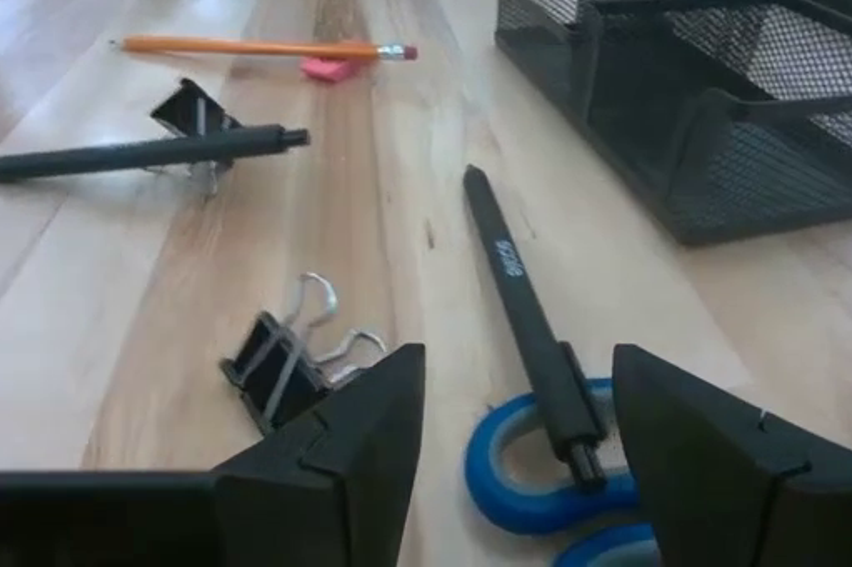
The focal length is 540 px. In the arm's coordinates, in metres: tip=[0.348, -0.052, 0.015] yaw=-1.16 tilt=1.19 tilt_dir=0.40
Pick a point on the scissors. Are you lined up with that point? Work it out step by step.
Scissors: pixel (516, 466)
Spot straight below the gripper: (509, 425)
Error right in the picture: about 0.002 m
Error up in the picture: about -0.004 m
Picture right, in the arm's axes = (cos(yaw), sin(yaw)) = (cos(-1.16), sin(-1.16)) = (0.399, -0.917)
Picture up, in the arm's axes = (-sin(yaw), cos(yaw)) = (0.917, 0.399)
Move = error right * picture right + error up * picture up = 0.002 * (0.399, -0.917) + (-0.004) * (0.917, 0.399) = (-0.003, -0.003) m
Target = tip + move = (0.348, -0.052) + (-0.003, -0.003) = (0.345, -0.055) m
Length of the move = sqrt((-0.003)^2 + (-0.003)^2) = 0.004 m
Lined up (within 0.02 m)? 0.004 < 0.02, so yes
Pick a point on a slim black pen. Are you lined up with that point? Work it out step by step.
Slim black pen: pixel (527, 316)
Spot straight below the gripper: (509, 425)
Error right in the picture: about 0.005 m
Error up in the picture: about 0.029 m
Picture right, in the arm's axes = (cos(yaw), sin(yaw)) = (cos(-1.16), sin(-1.16)) = (0.399, -0.917)
Picture up, in the arm's axes = (-sin(yaw), cos(yaw)) = (0.917, 0.399)
Move = error right * picture right + error up * picture up = 0.005 * (0.399, -0.917) + 0.029 * (0.917, 0.399) = (0.029, 0.007) m
Target = tip + move = (0.348, -0.052) + (0.029, 0.007) = (0.377, -0.045) m
Length of the move = sqrt(0.029^2 + 0.007^2) = 0.030 m
Lined up (within 0.02 m)? 0.030 >= 0.02, so no
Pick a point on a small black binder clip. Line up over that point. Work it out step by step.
Small black binder clip: pixel (274, 367)
Spot straight below the gripper: (509, 425)
Error right in the picture: about -0.059 m
Error up in the picture: about 0.016 m
Picture right, in the arm's axes = (cos(yaw), sin(yaw)) = (cos(-1.16), sin(-1.16)) = (0.399, -0.917)
Picture up, in the arm's axes = (-sin(yaw), cos(yaw)) = (0.917, 0.399)
Move = error right * picture right + error up * picture up = -0.059 * (0.399, -0.917) + 0.016 * (0.917, 0.399) = (-0.009, 0.060) m
Target = tip + move = (0.348, -0.052) + (-0.009, 0.060) = (0.339, 0.008) m
Length of the move = sqrt((-0.009)^2 + 0.060^2) = 0.061 m
Lined up to begin with (within 0.02 m)? 0.061 >= 0.02, so no
